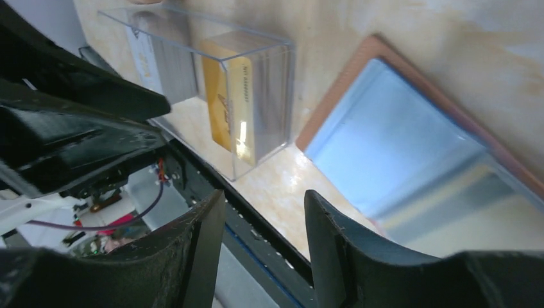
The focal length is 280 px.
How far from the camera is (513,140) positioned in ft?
0.420

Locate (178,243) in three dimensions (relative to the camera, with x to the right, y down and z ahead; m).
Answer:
(-0.026, 0.025, 0.078)

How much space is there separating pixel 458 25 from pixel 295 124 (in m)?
0.128

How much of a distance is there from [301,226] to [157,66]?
0.698 ft

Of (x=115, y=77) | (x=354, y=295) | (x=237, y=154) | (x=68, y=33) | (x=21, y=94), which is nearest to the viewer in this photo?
(x=354, y=295)

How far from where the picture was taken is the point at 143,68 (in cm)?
28.8

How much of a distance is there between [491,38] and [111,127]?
198 millimetres

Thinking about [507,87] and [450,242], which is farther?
[450,242]

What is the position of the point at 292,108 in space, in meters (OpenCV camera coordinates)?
(0.016, -0.038, 0.222)

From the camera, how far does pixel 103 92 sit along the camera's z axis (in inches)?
7.43

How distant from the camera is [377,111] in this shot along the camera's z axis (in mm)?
160

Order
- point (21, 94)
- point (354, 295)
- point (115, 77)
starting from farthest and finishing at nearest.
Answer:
1. point (115, 77)
2. point (21, 94)
3. point (354, 295)

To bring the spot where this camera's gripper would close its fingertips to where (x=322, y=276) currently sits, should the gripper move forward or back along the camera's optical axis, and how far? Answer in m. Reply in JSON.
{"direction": "back", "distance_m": 0.049}

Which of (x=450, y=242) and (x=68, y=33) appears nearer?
(x=450, y=242)

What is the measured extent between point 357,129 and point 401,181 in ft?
0.136

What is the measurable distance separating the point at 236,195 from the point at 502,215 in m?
0.289

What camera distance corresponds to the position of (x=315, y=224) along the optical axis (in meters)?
0.116

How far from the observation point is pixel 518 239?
0.137 meters

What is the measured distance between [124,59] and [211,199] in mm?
419

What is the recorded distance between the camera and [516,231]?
13.6 cm

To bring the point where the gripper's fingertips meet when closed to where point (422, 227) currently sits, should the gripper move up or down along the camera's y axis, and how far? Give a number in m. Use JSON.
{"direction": "down", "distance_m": 0.024}

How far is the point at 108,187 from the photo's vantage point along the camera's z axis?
0.420 meters

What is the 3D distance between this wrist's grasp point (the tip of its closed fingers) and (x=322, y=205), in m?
0.041

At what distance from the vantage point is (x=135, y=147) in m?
0.178

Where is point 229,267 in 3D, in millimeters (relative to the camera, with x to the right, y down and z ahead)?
(-79, 205, 507)

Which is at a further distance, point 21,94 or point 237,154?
point 237,154

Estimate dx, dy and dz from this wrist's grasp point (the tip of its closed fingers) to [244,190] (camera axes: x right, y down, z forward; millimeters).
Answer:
(-30, 23, 194)
